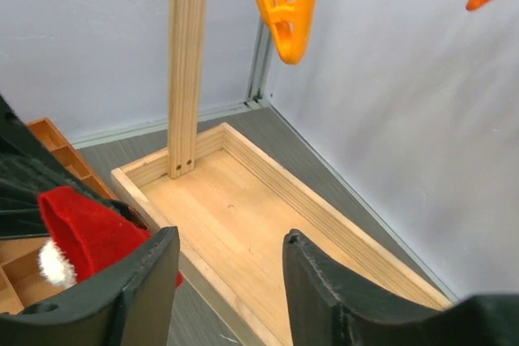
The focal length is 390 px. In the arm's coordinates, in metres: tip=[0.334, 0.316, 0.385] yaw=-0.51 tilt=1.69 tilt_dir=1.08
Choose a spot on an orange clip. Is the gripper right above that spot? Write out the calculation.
Orange clip: pixel (286, 13)
Spot straight below the gripper: below the picture
Gap right in the picture ≈ 0.018 m
Gap up in the picture ≈ 0.089 m
Picture right, in the arm's axes = (cos(yaw), sin(yaw)) = (cos(-0.51), sin(-0.51)) = (0.873, -0.488)
Picture up, in the arm's axes = (-sin(yaw), cos(yaw)) = (0.488, 0.873)
Move = gap right × picture right + gap up × picture up = 0.018 × (0.873, -0.488) + 0.089 × (0.488, 0.873) = (0.059, 0.069) m
New position = tip + move = (0.334, 0.316) + (0.059, 0.069) = (0.393, 0.385) m
Length of the move = √(0.059² + 0.069²) = 0.091 m
Lined up (within 0.02 m)? 0.091 ≥ 0.02, so no
